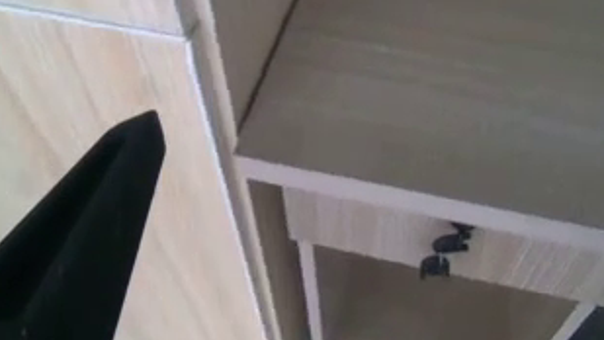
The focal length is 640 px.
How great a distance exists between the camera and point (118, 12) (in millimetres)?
388

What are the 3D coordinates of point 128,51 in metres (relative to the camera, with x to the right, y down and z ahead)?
(-0.109, -0.074, 0.415)

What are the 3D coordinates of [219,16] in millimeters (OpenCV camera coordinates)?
(-51, -96, 408)

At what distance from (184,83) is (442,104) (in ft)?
0.646

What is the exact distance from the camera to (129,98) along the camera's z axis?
1.501 feet

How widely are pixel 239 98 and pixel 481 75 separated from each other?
193 millimetres

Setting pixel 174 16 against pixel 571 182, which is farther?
pixel 571 182

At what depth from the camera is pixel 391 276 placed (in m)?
1.020

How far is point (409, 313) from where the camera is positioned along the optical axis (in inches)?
38.81

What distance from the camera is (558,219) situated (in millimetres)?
432

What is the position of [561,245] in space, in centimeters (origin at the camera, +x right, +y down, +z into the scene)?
(19.9, 5.8, 47.8)

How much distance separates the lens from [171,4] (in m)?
0.369

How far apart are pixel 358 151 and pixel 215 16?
0.474 feet

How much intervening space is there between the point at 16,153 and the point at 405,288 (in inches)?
24.80

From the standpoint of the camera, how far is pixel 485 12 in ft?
1.784

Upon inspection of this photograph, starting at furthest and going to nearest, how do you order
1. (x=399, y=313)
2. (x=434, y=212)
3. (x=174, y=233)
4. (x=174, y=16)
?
1. (x=399, y=313)
2. (x=174, y=233)
3. (x=434, y=212)
4. (x=174, y=16)

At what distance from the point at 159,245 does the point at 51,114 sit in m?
0.198

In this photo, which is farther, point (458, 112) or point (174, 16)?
point (458, 112)

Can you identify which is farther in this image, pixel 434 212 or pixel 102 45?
pixel 434 212

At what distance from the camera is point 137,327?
0.925m

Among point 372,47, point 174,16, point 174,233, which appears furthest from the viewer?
point 174,233

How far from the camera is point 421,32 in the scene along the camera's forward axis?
0.534 m

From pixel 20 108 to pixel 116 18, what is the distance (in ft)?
0.535
